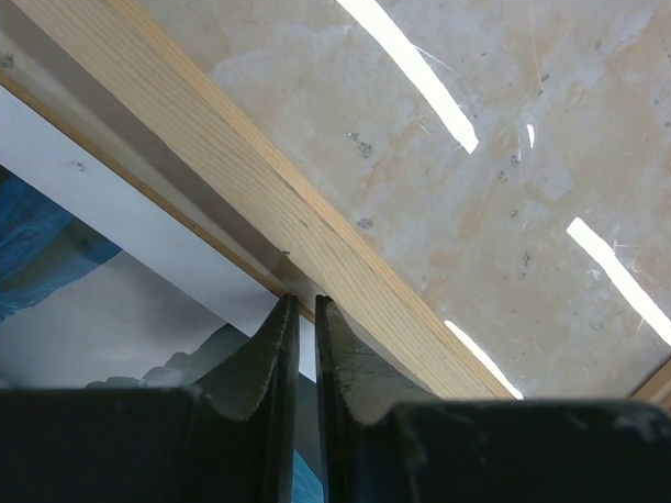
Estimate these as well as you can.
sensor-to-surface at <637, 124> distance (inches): 7
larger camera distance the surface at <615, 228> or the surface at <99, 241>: surface at <615, 228>
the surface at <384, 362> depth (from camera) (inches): 4
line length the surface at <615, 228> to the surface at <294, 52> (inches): 6
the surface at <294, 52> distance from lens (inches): 5
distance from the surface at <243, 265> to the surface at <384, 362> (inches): 3
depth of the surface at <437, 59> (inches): 6
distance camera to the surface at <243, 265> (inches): 6
